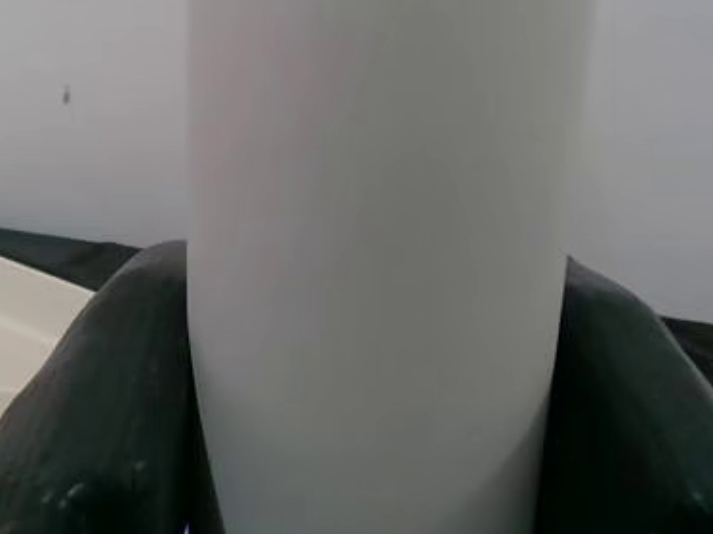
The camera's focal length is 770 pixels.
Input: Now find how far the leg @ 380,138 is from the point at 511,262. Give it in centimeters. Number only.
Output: 1.5
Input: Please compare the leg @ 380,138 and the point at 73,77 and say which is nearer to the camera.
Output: leg @ 380,138
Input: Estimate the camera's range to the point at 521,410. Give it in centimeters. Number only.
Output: 6.9
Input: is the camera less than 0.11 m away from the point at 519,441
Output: Yes.
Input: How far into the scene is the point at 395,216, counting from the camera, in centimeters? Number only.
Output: 5.9
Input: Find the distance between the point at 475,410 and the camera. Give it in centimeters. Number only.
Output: 6.5
